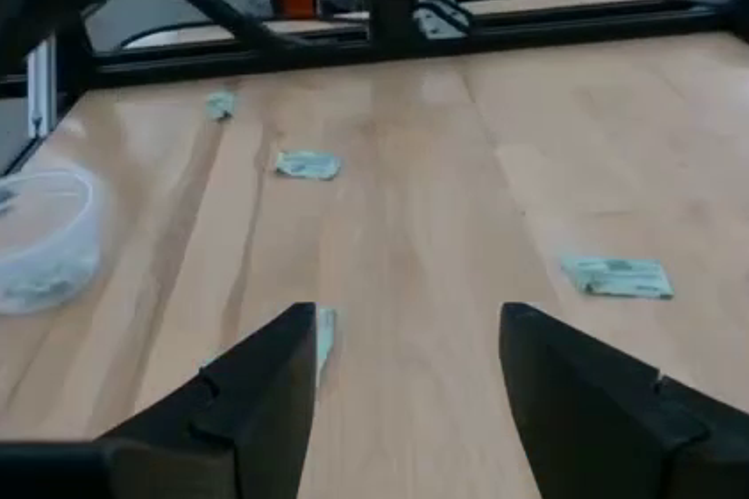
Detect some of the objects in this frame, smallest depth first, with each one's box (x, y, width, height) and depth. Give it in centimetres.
- green paper packet: [561, 256, 113, 44]; 34.1 cm
- green paper packet: [275, 151, 66, 30]; 47.1 cm
- green paper packet: [206, 91, 30, 30]; 58.5 cm

